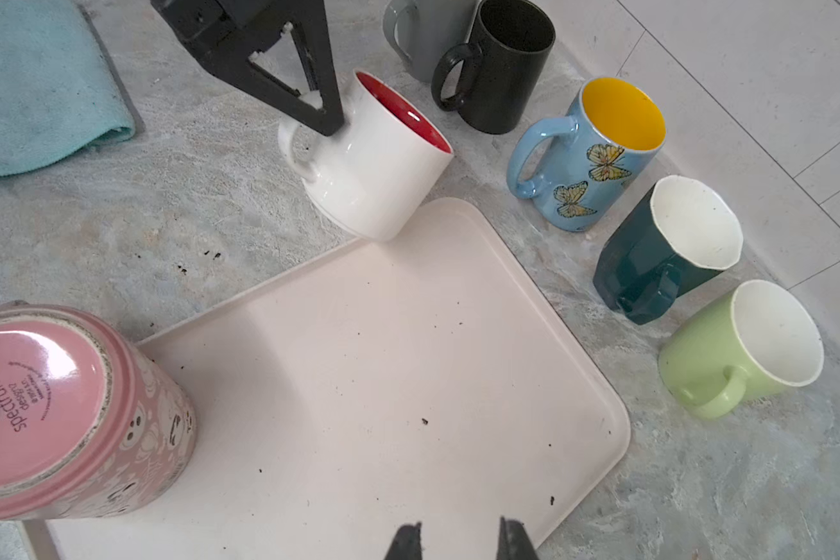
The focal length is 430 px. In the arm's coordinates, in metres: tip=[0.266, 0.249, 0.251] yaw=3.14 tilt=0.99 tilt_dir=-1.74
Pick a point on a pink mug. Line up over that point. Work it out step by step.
Pink mug: at (18, 414)
Where the gripper would land: (368, 555)
Offset right in the image: about -0.160 m
Offset up in the image: about 0.050 m
Image right, in the arm's axes = (cos(yaw), sin(yaw)) = (cos(3.14), sin(3.14)) = (-1.000, 0.002)
Image up, in the arm's axes = (-sin(yaw), cos(yaw)) = (-0.002, -1.000)
Move = offset right * image right + offset up * image up = -0.160 * (-1.000, 0.002) + 0.050 * (-0.002, -1.000) = (0.160, -0.050) m
Target = tip + move = (0.266, 0.249) + (0.160, -0.050) = (0.426, 0.199) m
Length of the move = sqrt(0.160^2 + (-0.050)^2) = 0.168 m
Already lined up (within 0.02 m)? 0.168 >= 0.02, so no
